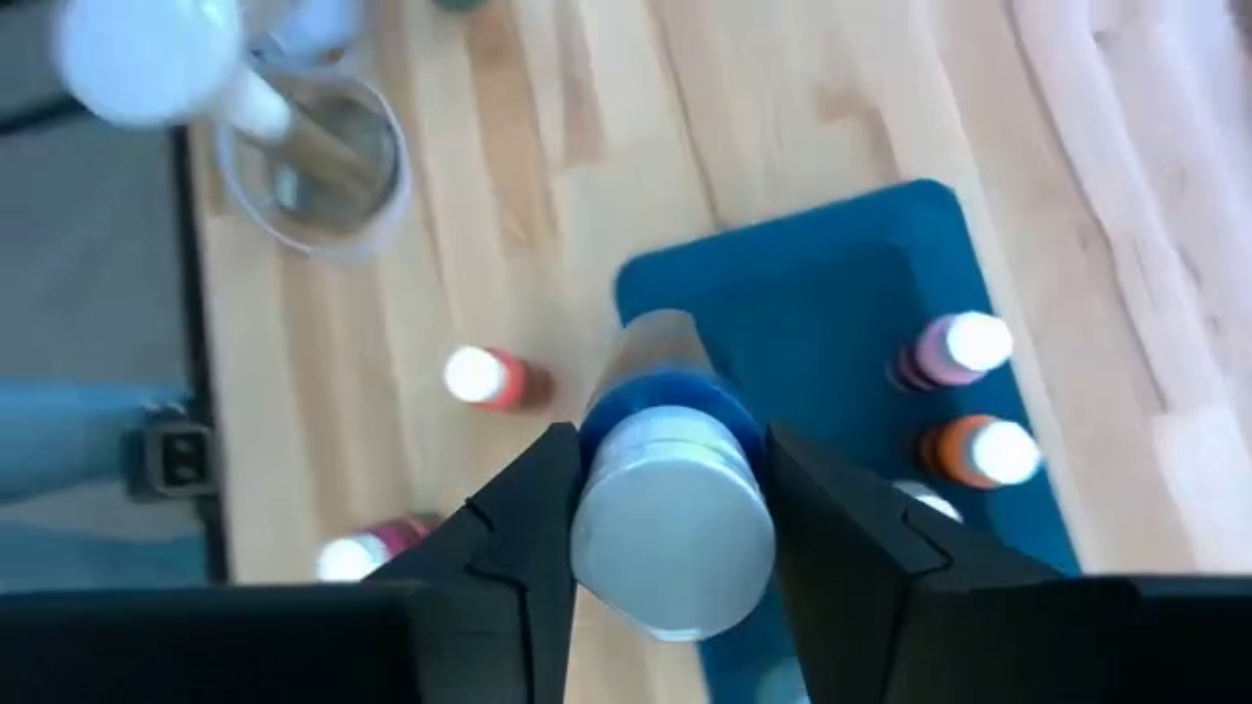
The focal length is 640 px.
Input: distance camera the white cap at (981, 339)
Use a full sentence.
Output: The camera depth at the white cap at (981, 339) is 11.2 inches.
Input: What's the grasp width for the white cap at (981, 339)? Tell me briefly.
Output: In reality, the white cap at (981, 339) is 1.2 inches wide.
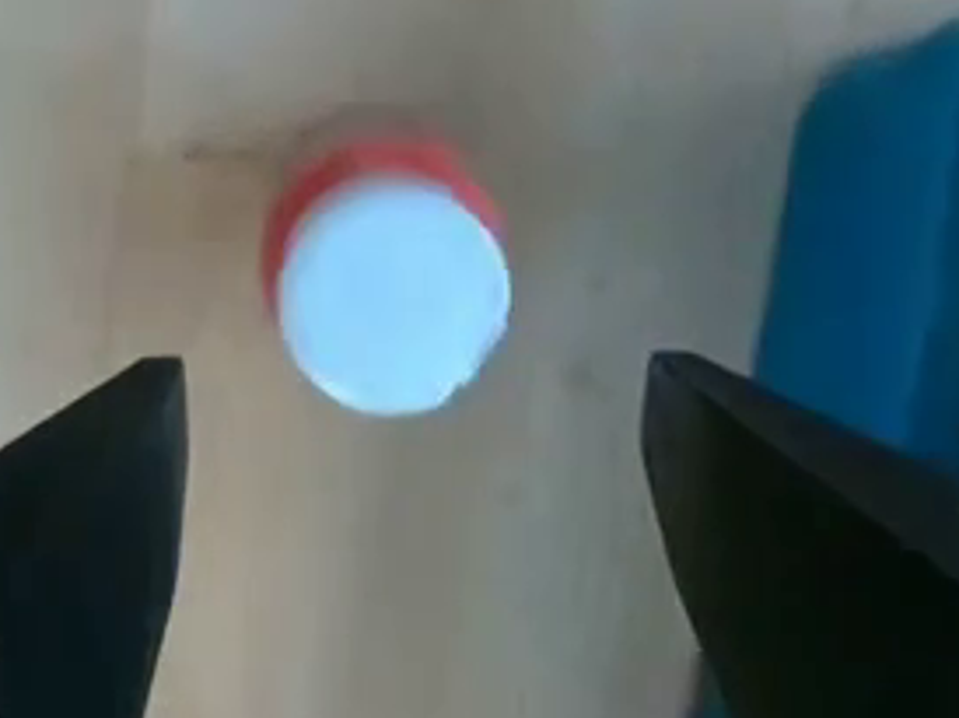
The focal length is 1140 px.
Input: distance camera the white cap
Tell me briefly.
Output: The camera depth at the white cap is 5.1 inches.
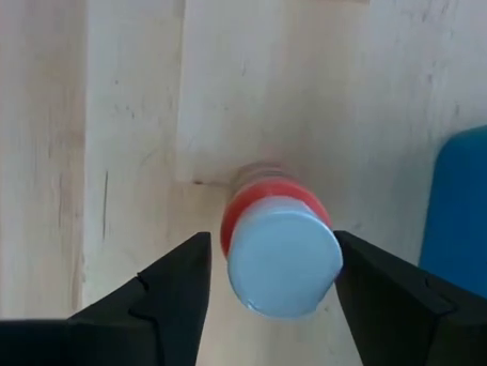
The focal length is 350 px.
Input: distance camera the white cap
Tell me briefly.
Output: The camera depth at the white cap is 3.1 inches.
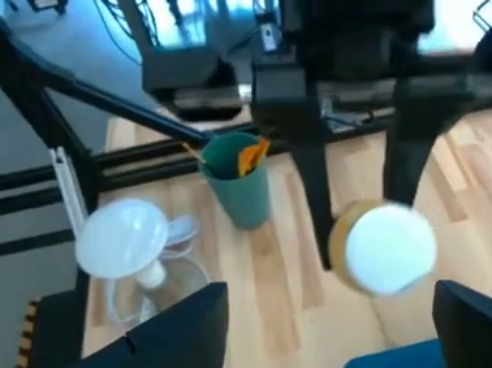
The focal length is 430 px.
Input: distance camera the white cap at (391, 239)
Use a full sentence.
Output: The camera depth at the white cap at (391, 239) is 4.8 inches.
